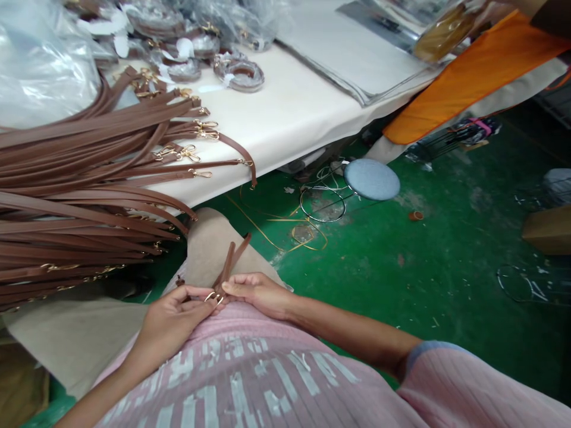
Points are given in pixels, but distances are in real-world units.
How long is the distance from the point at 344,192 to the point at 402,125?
23.83 inches

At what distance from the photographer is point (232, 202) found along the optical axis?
108.4 cm

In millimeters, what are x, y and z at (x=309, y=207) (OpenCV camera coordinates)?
(151, -57, 1246)

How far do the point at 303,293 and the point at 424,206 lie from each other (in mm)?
1457

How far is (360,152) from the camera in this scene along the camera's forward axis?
5.732 ft

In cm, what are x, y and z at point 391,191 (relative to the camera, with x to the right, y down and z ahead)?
(48.5, -13.9, 91.2)

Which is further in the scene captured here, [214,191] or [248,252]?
[248,252]

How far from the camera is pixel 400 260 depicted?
1.416 meters

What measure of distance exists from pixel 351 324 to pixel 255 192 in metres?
0.976

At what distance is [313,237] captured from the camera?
119.3cm

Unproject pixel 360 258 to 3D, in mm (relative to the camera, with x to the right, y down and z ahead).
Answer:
(486, 390, 1288)

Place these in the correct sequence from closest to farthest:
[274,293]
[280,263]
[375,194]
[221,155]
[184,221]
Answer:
[274,293] → [221,155] → [184,221] → [375,194] → [280,263]

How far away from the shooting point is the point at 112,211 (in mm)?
249

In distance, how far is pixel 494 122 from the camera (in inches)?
59.73

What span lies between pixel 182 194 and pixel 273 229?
792mm

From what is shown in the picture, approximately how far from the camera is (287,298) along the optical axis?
0.944ft

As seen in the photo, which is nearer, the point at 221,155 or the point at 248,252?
the point at 221,155

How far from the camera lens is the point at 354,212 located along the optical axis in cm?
140.2

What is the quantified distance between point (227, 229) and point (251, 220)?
22.77 inches

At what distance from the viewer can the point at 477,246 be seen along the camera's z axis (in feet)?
6.203

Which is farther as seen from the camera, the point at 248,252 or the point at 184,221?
the point at 184,221

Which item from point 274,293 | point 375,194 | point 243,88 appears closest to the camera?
point 274,293

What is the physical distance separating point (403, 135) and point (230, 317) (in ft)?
3.781
